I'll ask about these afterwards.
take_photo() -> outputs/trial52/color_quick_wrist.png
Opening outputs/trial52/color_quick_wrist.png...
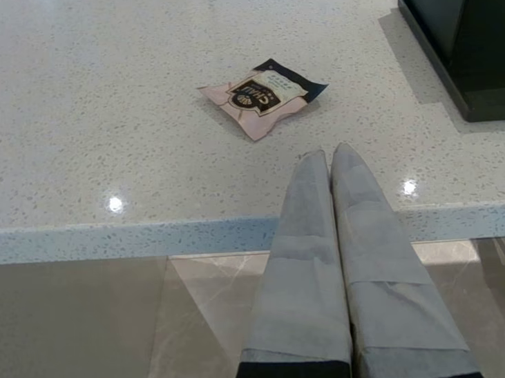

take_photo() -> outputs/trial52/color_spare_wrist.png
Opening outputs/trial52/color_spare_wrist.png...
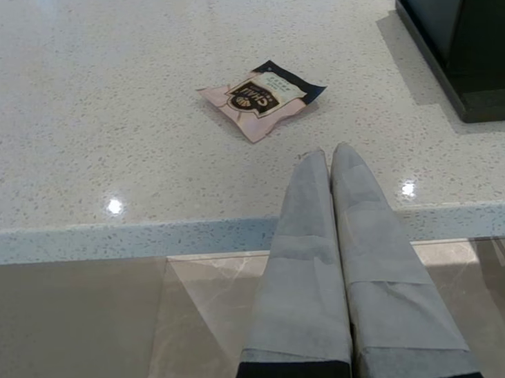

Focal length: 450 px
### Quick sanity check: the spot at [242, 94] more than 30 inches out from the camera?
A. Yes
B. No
B

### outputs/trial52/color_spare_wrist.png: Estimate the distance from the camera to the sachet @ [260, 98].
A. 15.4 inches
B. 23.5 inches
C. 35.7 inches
A

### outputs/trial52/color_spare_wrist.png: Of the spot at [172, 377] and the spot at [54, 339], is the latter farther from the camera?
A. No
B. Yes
A

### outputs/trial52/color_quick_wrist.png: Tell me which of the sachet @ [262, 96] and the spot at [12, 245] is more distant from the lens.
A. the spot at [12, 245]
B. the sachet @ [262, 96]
B

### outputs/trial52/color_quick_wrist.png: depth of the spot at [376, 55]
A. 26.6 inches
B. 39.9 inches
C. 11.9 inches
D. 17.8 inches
D

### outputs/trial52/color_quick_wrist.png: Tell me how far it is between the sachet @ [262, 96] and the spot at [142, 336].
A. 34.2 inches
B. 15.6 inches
A

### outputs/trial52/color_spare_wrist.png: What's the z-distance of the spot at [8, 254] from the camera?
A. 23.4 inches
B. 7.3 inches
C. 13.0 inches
C

